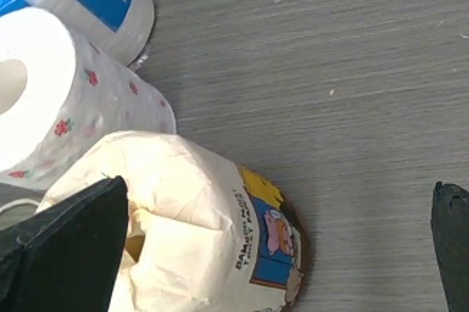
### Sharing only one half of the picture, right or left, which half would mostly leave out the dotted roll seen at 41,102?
Right.

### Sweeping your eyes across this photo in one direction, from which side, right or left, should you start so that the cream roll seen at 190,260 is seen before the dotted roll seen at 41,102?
Right.

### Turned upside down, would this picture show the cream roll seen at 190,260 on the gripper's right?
Yes.

